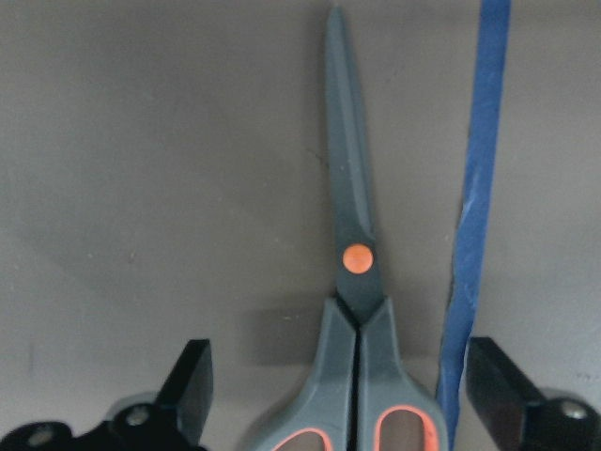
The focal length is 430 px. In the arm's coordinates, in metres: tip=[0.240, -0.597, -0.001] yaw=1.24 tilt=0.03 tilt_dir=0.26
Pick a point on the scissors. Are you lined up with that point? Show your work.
Scissors: at (358, 384)
Going straight down, the gripper lands at: (336, 382)
Offset right in the picture ~ 0.006 m
Offset up in the picture ~ 0.004 m
Picture right, in the arm's axes = (cos(yaw), sin(yaw)) = (cos(1.24), sin(1.24)) = (0.325, 0.946)
Picture up, in the arm's axes = (-sin(yaw), cos(yaw)) = (-0.946, 0.325)
Move = offset right * picture right + offset up * picture up = 0.006 * (0.325, 0.946) + 0.004 * (-0.946, 0.325) = (-0.002, 0.007) m
Goal = tip + move = (0.240, -0.597) + (-0.002, 0.007) = (0.238, -0.590) m
Length of the move = sqrt((-0.002)**2 + 0.007**2) = 0.007 m
Lined up (within 0.02 m)? 0.007 < 0.02, so yes
